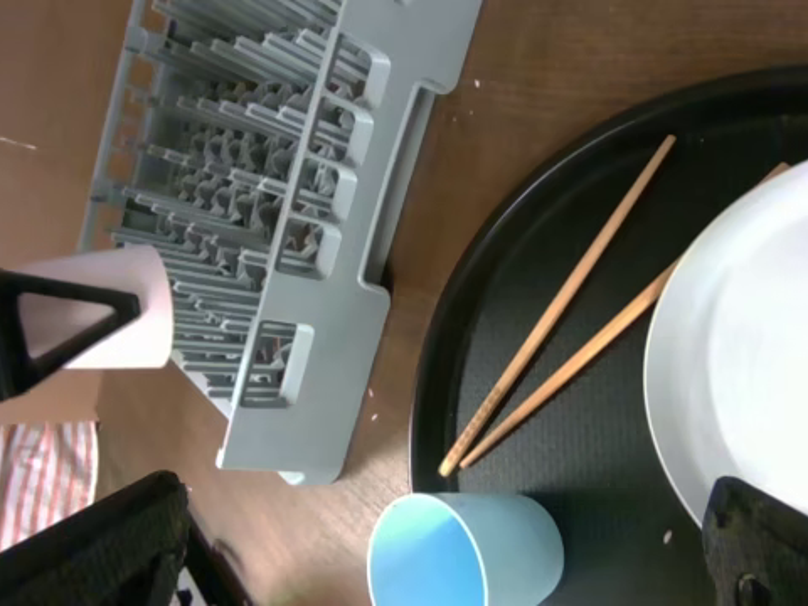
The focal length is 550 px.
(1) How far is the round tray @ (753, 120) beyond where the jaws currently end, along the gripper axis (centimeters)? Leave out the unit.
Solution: 19.9
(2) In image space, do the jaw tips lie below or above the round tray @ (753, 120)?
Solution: below
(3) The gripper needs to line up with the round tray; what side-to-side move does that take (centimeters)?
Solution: 14.6 right
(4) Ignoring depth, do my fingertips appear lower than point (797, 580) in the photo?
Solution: no
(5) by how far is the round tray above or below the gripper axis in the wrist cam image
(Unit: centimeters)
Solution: 4.3 up
